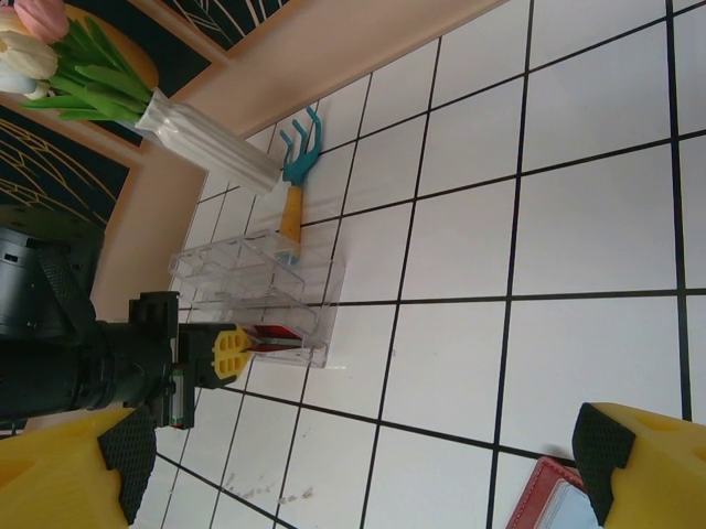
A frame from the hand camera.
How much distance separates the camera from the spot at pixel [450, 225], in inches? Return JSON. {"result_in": 14.5}
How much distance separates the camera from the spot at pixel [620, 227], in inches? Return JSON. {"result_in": 10.7}
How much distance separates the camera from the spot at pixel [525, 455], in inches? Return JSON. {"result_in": 10.4}
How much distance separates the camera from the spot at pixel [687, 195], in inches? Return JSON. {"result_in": 9.9}
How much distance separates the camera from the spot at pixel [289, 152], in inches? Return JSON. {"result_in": 23.8}
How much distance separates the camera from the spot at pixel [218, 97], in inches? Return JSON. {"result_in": 27.8}
